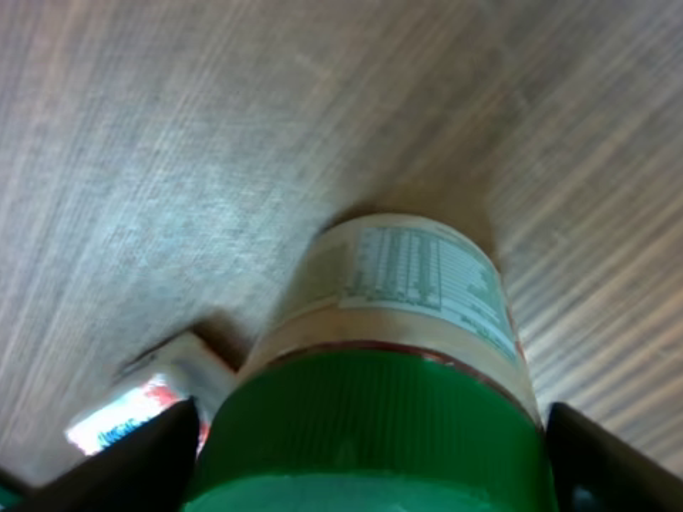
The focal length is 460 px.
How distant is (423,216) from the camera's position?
0.130 m

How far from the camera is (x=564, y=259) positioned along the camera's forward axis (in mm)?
129

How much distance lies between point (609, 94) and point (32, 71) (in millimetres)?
151

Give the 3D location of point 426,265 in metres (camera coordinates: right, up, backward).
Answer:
(0.019, -0.002, -0.104)

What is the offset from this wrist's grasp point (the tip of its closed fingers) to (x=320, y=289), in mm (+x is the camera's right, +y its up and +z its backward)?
(-10, 27, -6)

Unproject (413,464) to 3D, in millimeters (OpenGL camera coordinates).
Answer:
(10, -29, -63)

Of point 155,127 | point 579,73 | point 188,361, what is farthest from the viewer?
point 188,361

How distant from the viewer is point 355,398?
0.071m

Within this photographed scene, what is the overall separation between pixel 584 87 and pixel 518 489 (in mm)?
91

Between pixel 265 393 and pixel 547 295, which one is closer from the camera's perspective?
pixel 265 393

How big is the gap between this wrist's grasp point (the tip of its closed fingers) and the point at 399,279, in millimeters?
30

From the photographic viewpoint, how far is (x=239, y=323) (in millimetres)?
160

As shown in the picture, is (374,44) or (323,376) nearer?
(323,376)

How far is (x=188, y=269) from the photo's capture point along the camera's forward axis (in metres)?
0.153

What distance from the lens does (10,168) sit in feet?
0.479

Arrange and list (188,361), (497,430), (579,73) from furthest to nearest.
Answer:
(188,361) → (579,73) → (497,430)

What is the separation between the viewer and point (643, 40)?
100 millimetres

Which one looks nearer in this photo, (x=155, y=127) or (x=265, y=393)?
(x=265, y=393)

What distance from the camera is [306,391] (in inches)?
2.95

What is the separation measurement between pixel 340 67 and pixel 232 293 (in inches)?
3.15

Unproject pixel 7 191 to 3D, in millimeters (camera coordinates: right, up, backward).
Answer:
(-104, 20, -150)

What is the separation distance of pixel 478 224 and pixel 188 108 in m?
0.086

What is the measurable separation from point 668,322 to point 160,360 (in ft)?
0.525

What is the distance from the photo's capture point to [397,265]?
0.335 feet

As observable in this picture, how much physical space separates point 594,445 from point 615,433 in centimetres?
10.6

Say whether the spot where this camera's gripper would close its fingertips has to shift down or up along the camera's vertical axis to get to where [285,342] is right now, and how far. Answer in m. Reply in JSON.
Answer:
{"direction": "up", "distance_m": 0.018}

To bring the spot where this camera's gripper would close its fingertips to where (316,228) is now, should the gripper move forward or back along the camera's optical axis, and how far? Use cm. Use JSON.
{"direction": "forward", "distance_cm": 4.3}
